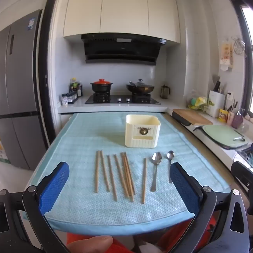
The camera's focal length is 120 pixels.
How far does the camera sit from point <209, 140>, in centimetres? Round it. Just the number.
56
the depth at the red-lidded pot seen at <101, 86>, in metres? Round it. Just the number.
1.17
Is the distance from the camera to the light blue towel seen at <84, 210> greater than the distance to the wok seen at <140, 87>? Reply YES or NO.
NO
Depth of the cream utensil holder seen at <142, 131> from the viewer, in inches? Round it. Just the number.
21
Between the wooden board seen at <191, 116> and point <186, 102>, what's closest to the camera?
wooden board seen at <191, 116>
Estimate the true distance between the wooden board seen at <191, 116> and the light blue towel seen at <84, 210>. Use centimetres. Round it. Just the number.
90
